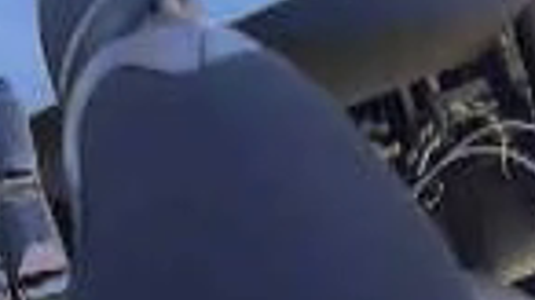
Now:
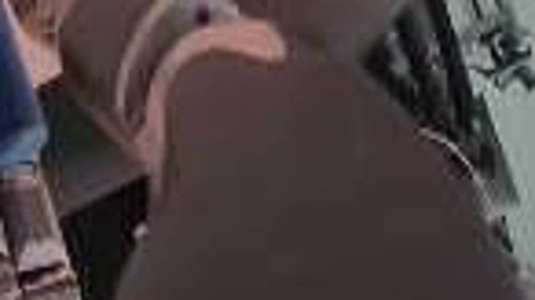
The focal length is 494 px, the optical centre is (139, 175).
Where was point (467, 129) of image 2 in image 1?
out of view
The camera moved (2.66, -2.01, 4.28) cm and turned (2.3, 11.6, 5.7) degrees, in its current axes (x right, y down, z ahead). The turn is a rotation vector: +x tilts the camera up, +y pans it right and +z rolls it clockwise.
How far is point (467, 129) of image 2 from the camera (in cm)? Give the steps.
Match in image 1: out of view, so can't triangulate
Depth ≈ 50.6 cm
